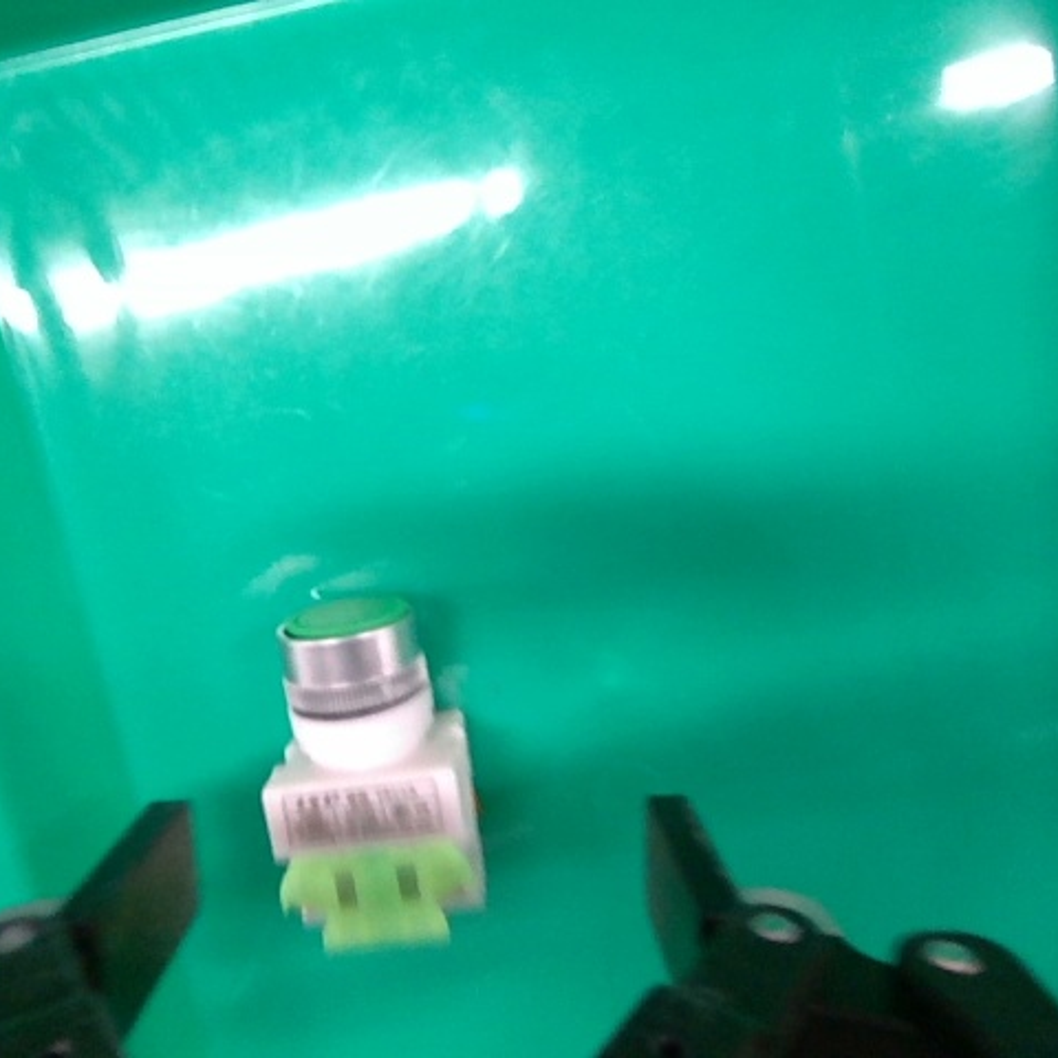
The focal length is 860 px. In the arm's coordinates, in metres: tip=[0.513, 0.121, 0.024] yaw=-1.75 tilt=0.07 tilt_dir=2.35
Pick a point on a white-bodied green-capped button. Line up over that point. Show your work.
White-bodied green-capped button: pixel (360, 761)
Where the gripper would land: (422, 861)
Offset right in the image ~ -0.011 m
Offset up in the image ~ 0.021 m
Image right, in the arm's axes = (cos(yaw), sin(yaw)) = (cos(-1.75), sin(-1.75)) = (-0.178, -0.984)
Image up, in the arm's axes = (-sin(yaw), cos(yaw)) = (0.984, -0.178)
Move = offset right * image right + offset up * image up = -0.011 * (-0.178, -0.984) + 0.021 * (0.984, -0.178) = (0.023, 0.007) m
New position = tip + move = (0.513, 0.121) + (0.023, 0.007) = (0.536, 0.128) m
Length of the move = sqrt(0.023**2 + 0.007**2) = 0.024 m
Lined up to begin with (within 0.02 m)? 0.024 >= 0.02, so no
